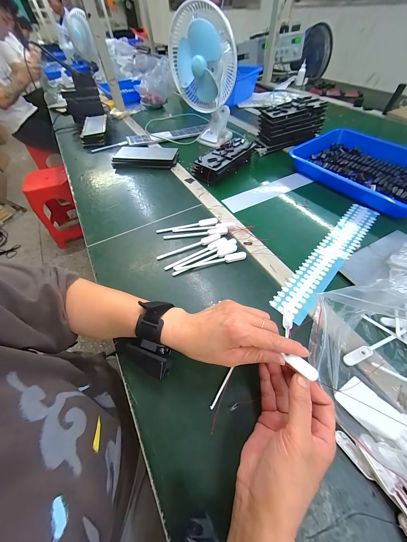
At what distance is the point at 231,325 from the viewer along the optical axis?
0.688 feet

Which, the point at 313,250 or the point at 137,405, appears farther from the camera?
the point at 313,250

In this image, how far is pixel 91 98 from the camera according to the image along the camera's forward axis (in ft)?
2.746

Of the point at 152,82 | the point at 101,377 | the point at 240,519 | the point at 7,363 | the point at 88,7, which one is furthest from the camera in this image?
the point at 152,82

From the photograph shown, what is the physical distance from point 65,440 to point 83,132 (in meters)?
0.928

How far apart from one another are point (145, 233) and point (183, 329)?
0.293 metres

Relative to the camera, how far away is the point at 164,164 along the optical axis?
61.3cm

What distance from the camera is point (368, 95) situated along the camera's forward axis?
971mm

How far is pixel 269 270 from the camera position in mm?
380

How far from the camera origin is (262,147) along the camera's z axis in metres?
0.648

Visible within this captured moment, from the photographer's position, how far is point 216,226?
44.4 cm

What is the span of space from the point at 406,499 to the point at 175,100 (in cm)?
143.7

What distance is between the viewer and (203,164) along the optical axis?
20.78 inches

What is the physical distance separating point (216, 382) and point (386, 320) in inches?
11.34

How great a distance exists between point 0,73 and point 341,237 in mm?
2060

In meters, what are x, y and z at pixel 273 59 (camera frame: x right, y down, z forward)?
(0.409, -1.248, 1.142)

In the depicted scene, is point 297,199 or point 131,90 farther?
point 131,90

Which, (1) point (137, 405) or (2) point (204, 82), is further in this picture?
(2) point (204, 82)

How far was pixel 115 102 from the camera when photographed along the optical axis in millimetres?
919

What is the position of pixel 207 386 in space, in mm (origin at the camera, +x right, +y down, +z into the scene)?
(6, 160, 268)

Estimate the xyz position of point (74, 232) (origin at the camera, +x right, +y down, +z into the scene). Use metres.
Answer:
(-0.912, -0.270, 1.368)

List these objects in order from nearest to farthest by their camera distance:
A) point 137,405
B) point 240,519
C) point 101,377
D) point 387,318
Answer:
1. point 240,519
2. point 137,405
3. point 387,318
4. point 101,377

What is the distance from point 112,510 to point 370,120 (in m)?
1.306
